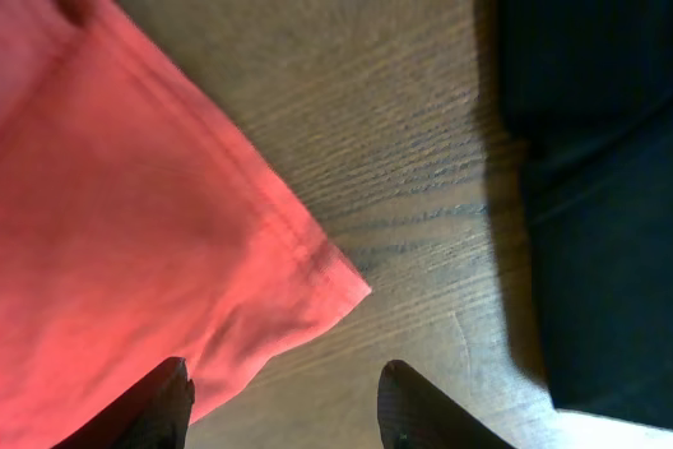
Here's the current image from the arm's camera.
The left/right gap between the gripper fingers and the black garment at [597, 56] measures 95 millimeters to the right.
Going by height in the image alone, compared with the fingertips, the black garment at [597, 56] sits higher.
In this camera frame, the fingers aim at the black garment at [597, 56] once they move up.
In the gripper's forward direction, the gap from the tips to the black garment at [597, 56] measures 63 millimeters.
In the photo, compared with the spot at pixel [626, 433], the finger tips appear higher.
